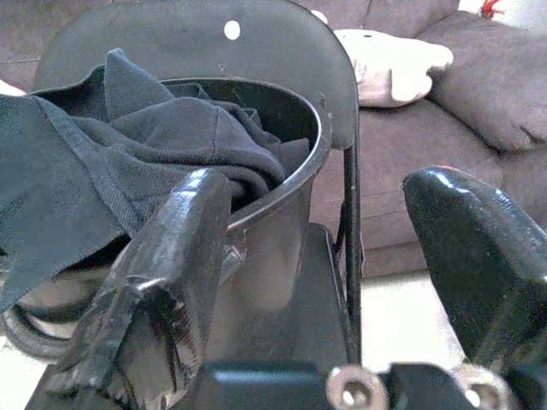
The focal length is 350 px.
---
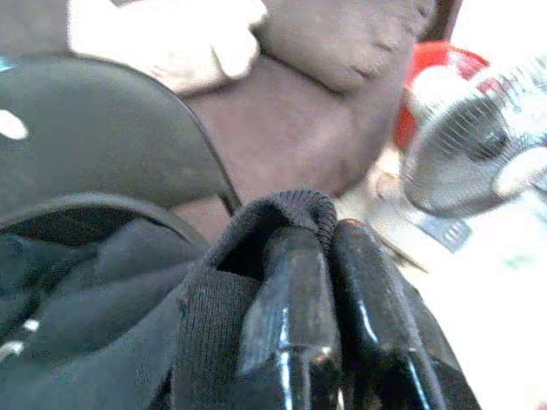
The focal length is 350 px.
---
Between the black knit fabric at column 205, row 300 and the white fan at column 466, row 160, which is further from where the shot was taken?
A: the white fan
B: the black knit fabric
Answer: A
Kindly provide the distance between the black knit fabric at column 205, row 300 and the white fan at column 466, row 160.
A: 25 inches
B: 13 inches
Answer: A
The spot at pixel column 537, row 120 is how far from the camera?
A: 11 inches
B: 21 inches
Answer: B
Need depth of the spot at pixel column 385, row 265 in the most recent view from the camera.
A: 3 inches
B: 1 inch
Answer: A
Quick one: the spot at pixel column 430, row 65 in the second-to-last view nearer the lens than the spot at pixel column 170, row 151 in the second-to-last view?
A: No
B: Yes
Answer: A
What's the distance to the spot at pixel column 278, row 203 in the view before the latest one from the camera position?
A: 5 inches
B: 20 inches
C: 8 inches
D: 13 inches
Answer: C
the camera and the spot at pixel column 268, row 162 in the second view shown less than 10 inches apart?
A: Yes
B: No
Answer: B
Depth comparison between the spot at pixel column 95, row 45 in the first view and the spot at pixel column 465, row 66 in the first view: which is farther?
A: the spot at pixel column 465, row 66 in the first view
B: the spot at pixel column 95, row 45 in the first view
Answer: A
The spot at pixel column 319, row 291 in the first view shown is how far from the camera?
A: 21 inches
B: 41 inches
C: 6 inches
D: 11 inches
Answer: A
